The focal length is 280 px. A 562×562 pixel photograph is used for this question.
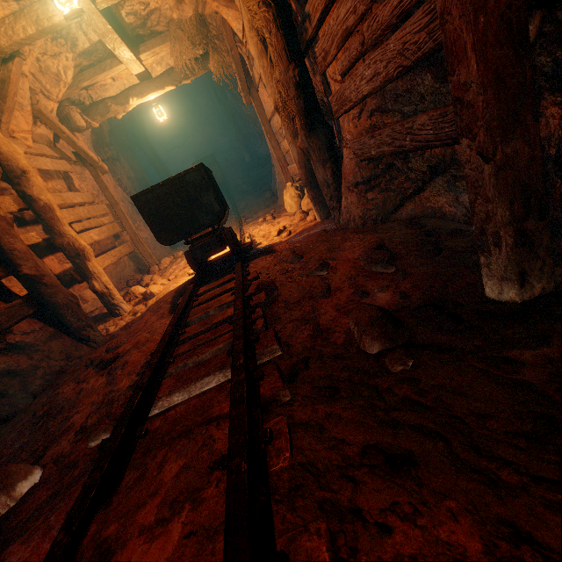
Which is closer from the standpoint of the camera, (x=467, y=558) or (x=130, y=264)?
(x=467, y=558)

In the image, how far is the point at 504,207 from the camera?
1.35 metres

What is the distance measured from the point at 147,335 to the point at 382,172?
316 centimetres

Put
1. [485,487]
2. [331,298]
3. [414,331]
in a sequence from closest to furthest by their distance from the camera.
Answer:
[485,487] → [414,331] → [331,298]

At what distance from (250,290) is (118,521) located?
196 centimetres

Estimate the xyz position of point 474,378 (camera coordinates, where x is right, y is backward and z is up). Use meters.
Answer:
(0.85, -1.24, -0.43)

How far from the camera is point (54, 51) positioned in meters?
5.07

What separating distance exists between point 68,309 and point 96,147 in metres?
6.78

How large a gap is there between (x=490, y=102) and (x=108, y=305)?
18.4 feet

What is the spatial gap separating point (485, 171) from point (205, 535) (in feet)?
6.16

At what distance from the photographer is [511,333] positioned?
1.37 meters

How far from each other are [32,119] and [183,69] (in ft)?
10.6

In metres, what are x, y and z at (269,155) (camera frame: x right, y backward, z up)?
(-0.59, -13.92, 6.20)

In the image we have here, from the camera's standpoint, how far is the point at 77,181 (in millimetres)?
6965

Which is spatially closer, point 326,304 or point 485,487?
point 485,487

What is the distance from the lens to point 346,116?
10.2 feet

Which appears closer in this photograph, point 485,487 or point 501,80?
point 485,487

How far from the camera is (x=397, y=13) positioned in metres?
1.79

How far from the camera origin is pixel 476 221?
4.93 ft

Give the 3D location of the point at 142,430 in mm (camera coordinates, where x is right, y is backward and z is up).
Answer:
(-752, -1528, -814)

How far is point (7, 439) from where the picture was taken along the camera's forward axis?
2621 millimetres

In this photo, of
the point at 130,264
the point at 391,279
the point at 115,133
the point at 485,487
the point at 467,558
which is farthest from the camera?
the point at 115,133

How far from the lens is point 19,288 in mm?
4051
